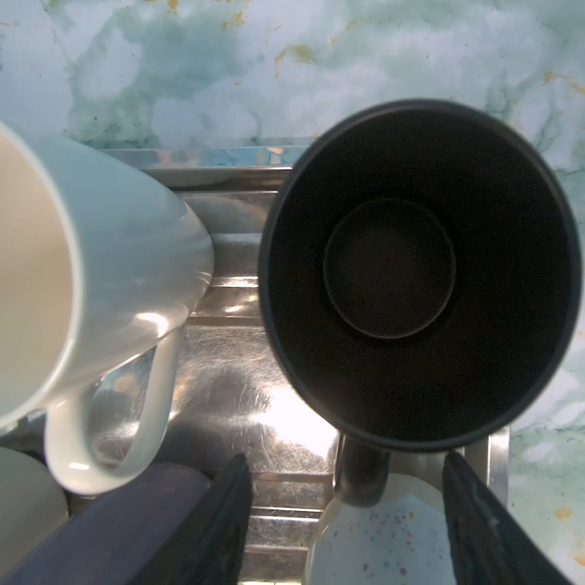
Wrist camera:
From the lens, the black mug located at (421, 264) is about 17.2 cm away.
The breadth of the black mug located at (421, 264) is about 8.3 cm.
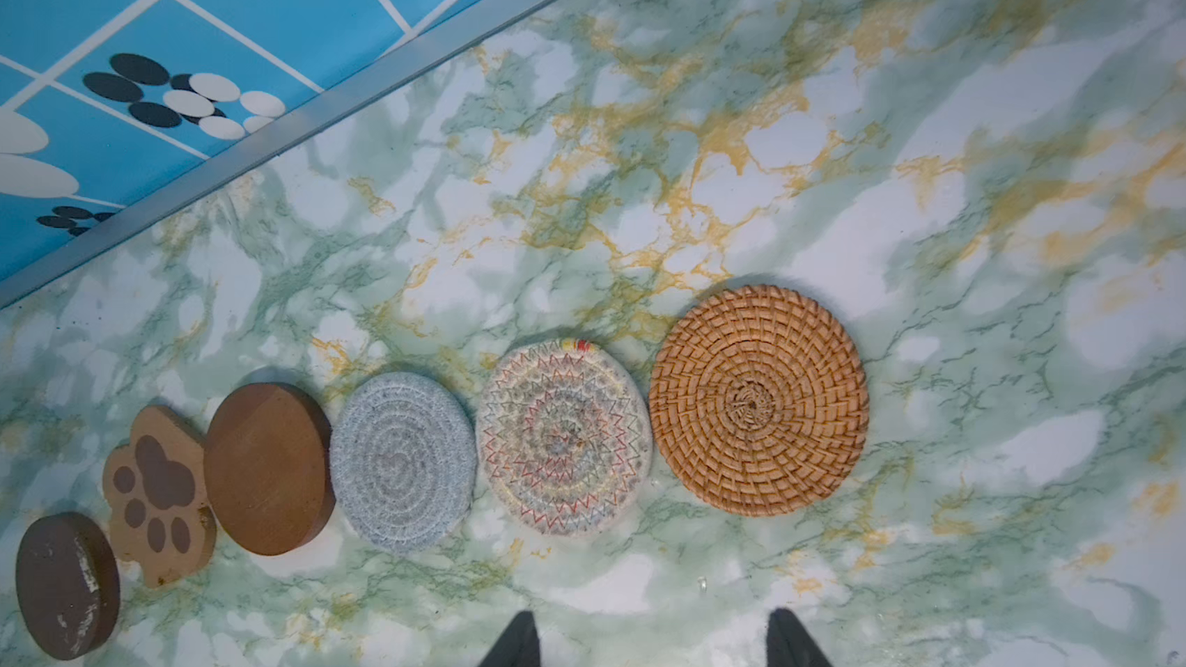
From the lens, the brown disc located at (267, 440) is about 30.2 cm away.
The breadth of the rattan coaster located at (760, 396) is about 10.1 cm.
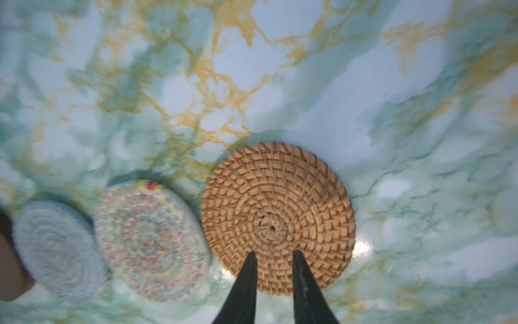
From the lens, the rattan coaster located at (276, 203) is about 11.5 cm away.
